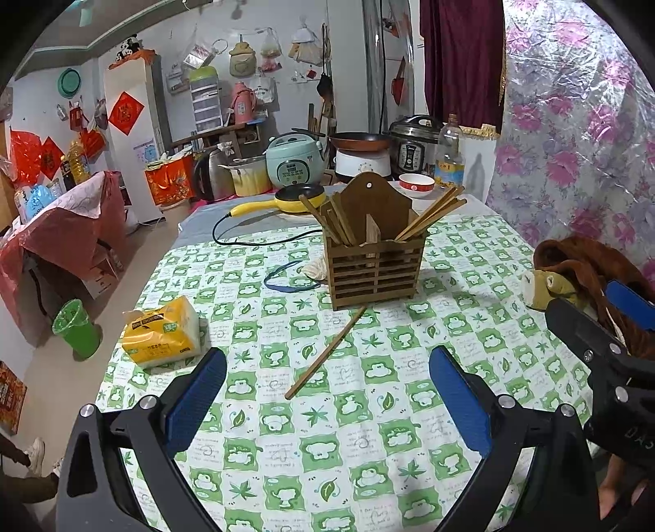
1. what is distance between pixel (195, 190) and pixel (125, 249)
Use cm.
133.2 centimetres
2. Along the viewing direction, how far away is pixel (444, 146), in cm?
71.6 centimetres
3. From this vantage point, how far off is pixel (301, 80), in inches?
69.9 inches
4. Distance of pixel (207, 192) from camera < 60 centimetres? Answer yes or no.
no
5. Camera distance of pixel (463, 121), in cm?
77.2 centimetres
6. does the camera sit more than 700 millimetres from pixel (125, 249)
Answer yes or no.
yes
